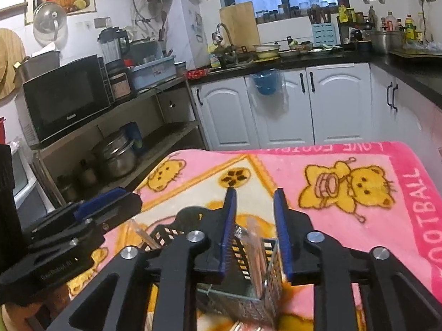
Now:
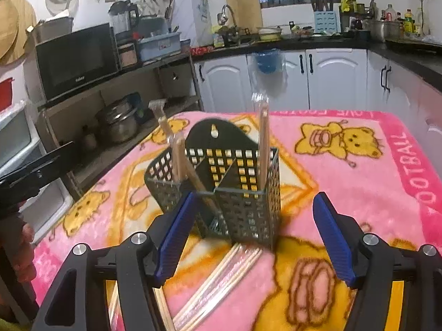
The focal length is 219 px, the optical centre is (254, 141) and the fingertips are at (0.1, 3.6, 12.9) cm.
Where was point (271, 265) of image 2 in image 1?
out of view
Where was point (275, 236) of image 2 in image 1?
[276, 315]
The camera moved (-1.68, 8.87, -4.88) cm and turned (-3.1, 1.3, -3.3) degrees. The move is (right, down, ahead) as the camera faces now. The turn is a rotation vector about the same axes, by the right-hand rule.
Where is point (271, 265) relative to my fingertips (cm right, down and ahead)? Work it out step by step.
In image 1: out of view, so can't triangulate
Depth ≈ 24.8 cm
Right of the camera ≈ 2.2 cm
Down from the camera ≈ 16.1 cm
From the fingertips = (right, down, depth) - fingertips = (2.2, 16.1, 24.8) - (0.1, 3.6, 12.9) = (2.1, 12.5, 11.9) cm
Would closing now pinch that exact spot? no
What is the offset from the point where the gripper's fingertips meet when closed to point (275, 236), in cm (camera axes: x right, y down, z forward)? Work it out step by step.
In image 1: (276, 315)
Lens distortion: too large to triangulate
Depth ≈ 27.5 cm
Right of the camera ≈ 2.8 cm
Down from the camera ≈ 12.8 cm
From the fingertips = (right, down, depth) - fingertips = (2.8, 12.8, 27.5) - (0.1, 3.6, 12.9) = (2.7, 9.2, 14.6) cm
Would closing now pinch that exact spot? no
